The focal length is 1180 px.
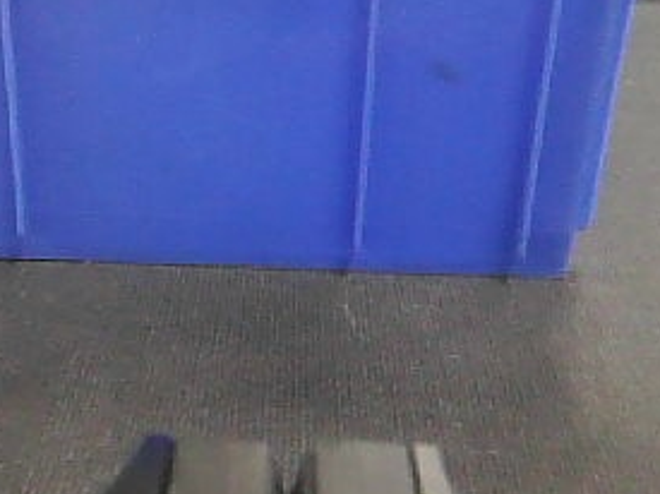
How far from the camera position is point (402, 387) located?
0.408 meters

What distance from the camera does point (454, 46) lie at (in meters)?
0.450

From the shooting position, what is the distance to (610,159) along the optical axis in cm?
64.7

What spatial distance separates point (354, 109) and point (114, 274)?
0.115 metres

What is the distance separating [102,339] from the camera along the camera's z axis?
0.423m

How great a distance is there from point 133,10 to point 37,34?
1.47 inches

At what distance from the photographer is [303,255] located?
0.485 m

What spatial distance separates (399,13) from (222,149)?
3.38 inches

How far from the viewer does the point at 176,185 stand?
47.1 centimetres

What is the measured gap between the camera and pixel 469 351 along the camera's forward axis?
435 mm

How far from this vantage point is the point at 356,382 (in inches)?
16.12

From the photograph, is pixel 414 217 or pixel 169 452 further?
pixel 414 217

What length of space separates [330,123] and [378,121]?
0.019 metres

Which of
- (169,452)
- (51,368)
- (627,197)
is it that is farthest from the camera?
(627,197)

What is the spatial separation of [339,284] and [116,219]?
94mm

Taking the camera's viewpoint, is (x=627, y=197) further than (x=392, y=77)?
Yes

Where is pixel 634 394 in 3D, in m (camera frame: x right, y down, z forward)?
(0.104, 0.051, 0.416)

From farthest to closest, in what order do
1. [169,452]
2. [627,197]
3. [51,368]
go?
1. [627,197]
2. [51,368]
3. [169,452]

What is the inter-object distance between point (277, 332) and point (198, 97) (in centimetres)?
9.6

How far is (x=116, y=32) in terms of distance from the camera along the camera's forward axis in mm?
442

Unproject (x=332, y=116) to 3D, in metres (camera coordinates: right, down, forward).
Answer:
(0.001, -0.051, 0.460)

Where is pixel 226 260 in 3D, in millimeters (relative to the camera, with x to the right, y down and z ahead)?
(-43, 5, 486)

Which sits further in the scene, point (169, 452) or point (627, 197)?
point (627, 197)
